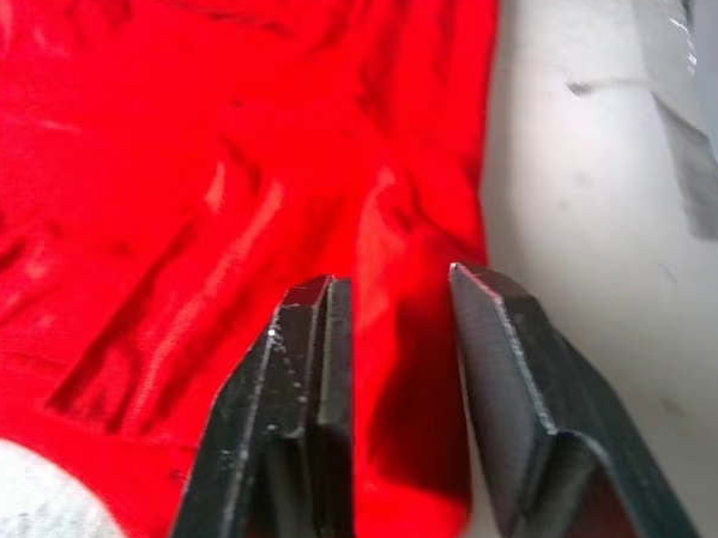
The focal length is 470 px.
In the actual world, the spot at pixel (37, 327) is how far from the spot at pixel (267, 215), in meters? 0.077 m
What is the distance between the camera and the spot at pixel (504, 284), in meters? 0.081 m
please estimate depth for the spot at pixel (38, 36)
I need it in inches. 8.2 in
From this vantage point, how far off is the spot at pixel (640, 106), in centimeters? 20.2 cm
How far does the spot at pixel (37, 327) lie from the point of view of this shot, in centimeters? 13.9 cm
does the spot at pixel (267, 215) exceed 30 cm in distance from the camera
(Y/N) N
